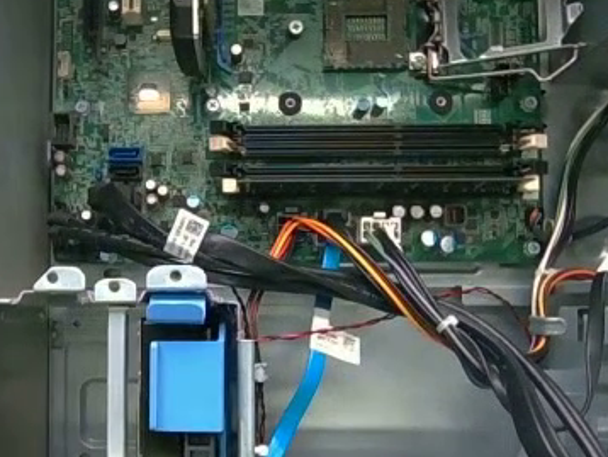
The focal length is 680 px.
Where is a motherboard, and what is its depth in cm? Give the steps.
Position in the image: (260, 39)
Edge pixels: (57, 61), (529, 65)
Size in pixels = √((529 - 57)² + (65 - 61)²) = 472 px
True size ≈ 23.2 cm
Distance from the camera = focal length × true size / size in pixels = 680 × 23.2 / 472 = 33.4 cm
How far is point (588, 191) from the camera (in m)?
0.34
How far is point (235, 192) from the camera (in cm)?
33.3
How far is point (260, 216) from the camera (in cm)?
33.5
